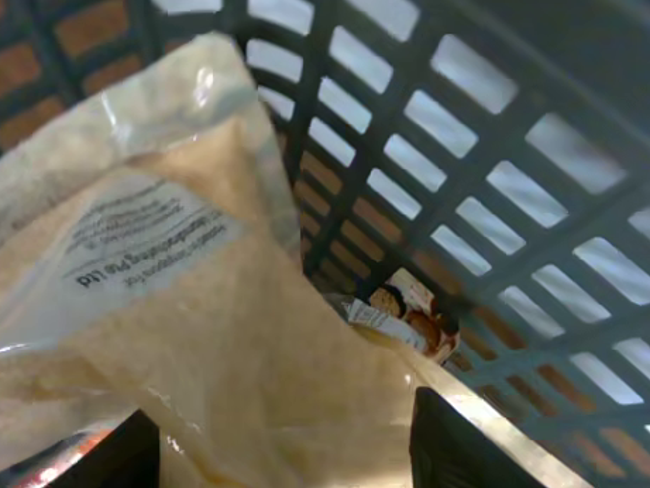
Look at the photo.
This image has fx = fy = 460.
How far away does the spot at pixel (x=41, y=31) sit from the point where this was shot? (Unit: mm)
Roughly 140 mm from the viewpoint.

What's the z-distance of the spot at pixel (x=354, y=181) from the camera? (Unit: mm)
Around 199 mm.

Estimate the camera's range to the spot at pixel (x=133, y=418). (Unit: mm)
The spot at pixel (x=133, y=418) sits about 74 mm away.

Need the closer of the spot at pixel (x=544, y=30) and the spot at pixel (x=95, y=37) to the camera.
Looks like the spot at pixel (x=544, y=30).

how far away is the spot at pixel (x=544, y=402) from the camera in this shot
(Unit: mm)
I'd estimate 211 mm.

